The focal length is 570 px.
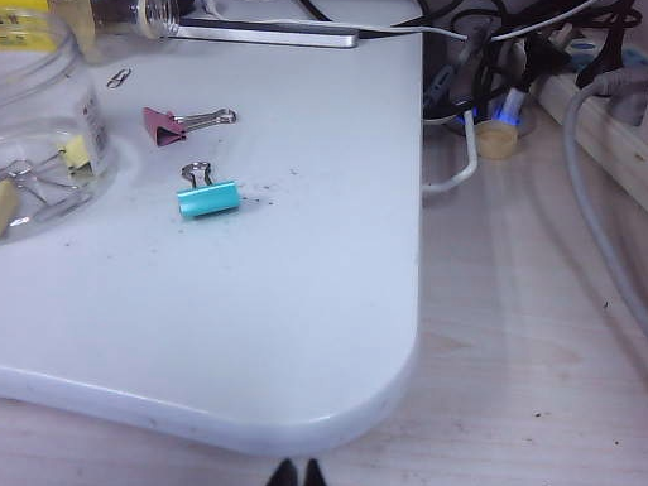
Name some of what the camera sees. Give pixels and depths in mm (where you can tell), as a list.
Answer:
- pink clip (163, 126): 315 mm
- power strip (638, 167): 352 mm
- table (263, 323): 215 mm
- box (15, 133)
- teal clip (209, 200): 258 mm

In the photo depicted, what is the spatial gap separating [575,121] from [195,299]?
0.296 metres

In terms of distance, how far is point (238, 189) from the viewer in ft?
0.927

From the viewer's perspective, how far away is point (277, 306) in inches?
8.72

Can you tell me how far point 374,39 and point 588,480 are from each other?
1.101ft

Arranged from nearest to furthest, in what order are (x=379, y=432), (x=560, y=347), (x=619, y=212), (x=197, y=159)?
(x=379, y=432) → (x=560, y=347) → (x=197, y=159) → (x=619, y=212)

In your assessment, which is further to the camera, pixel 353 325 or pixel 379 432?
pixel 379 432

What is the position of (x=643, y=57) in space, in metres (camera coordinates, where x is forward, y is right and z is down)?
(0.417, 0.238, -0.138)

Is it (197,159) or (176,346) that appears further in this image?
(197,159)

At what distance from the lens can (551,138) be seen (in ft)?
1.421

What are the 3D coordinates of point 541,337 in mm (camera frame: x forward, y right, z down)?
(283, 109, 48)

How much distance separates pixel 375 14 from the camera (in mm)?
475

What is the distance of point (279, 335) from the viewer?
0.210m

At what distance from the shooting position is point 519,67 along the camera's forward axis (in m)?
0.442

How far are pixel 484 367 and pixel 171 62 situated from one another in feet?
0.960

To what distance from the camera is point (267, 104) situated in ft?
1.158

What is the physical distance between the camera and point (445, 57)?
44.2 centimetres

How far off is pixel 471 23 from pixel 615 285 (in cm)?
26.9
